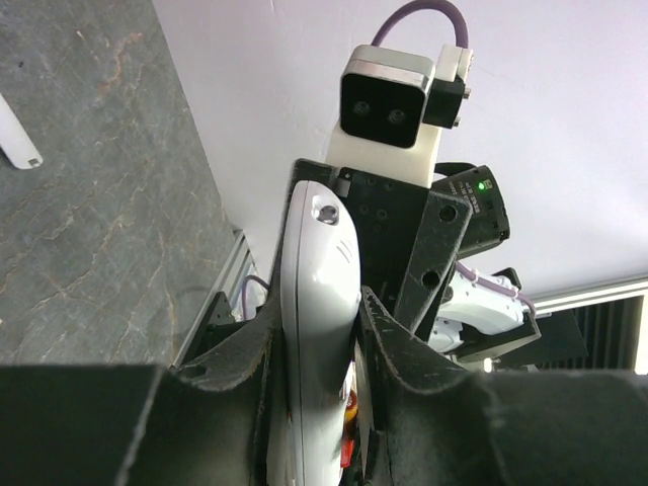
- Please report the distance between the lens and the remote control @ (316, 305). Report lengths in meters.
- 0.097 m
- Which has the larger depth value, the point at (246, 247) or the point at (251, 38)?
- the point at (246, 247)
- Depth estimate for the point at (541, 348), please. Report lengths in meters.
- 0.949 m
